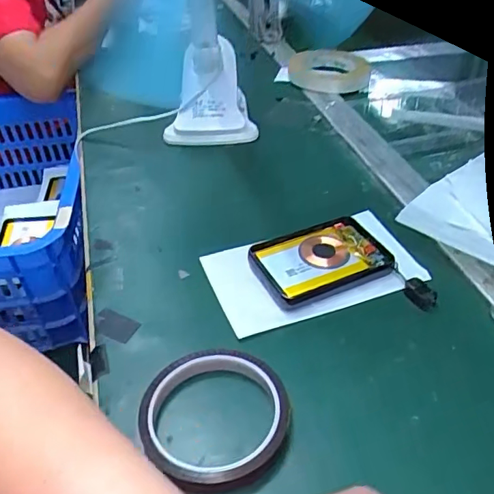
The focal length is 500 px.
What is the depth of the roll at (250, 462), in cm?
31.9
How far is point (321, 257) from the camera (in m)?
0.419
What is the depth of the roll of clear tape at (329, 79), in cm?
70.4
